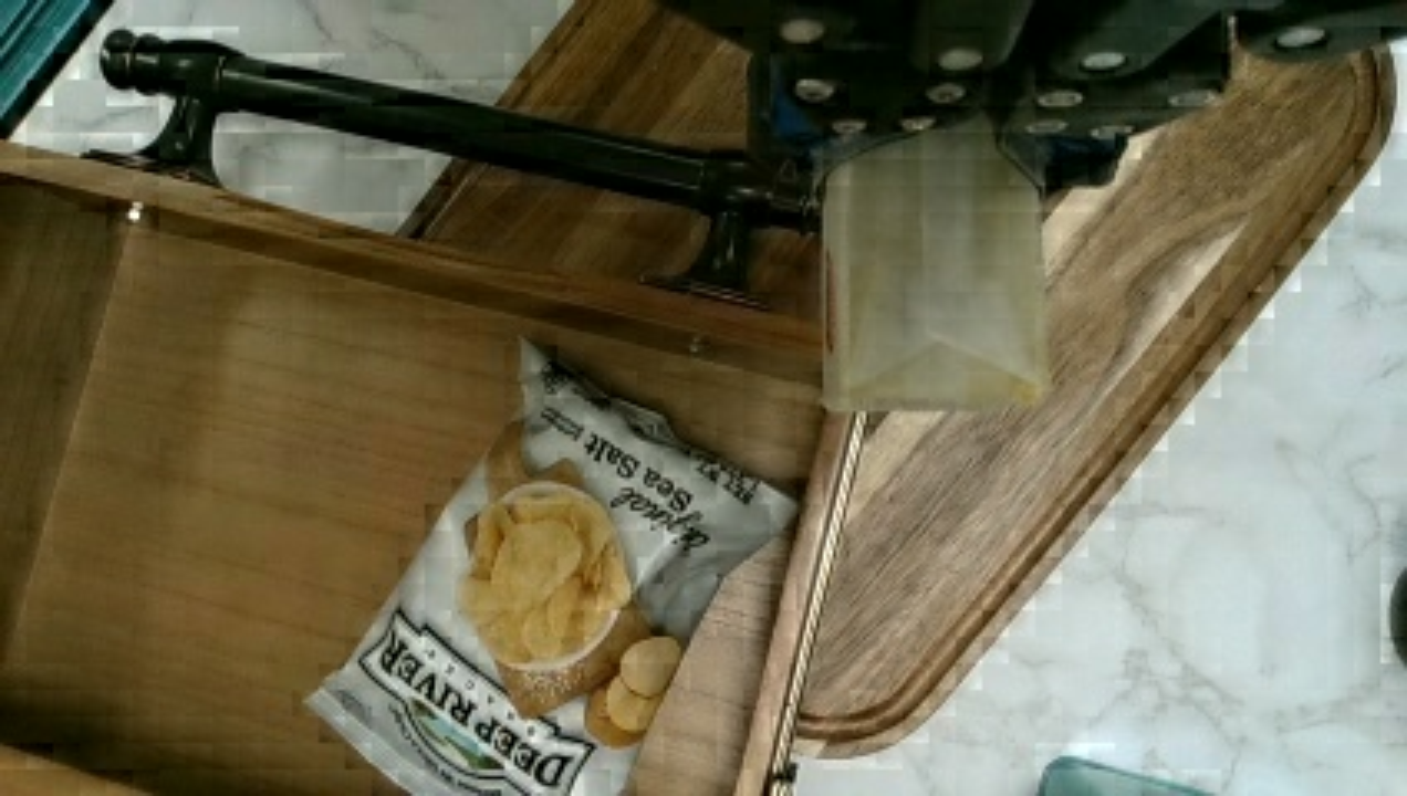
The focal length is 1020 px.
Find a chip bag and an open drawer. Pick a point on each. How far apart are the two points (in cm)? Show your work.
Chip bag: pixel (555, 605), depth ≈ 37.7 cm
Open drawer: pixel (250, 499), depth ≈ 44.7 cm
Difference in the image plane ≈ 14.7 cm
Depth difference = 44.7 - 37.7 = 7.0 cm
Distance = sqrt(difference in the image plane^2 + depth difference^2) = sqrt(14.7^2 + 7.0^2) = 16.3 cm
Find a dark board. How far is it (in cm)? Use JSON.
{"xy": [1063, 482], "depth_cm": 42.1}
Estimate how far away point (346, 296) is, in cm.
45.2
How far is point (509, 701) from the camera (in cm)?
38.1
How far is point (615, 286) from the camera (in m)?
0.355
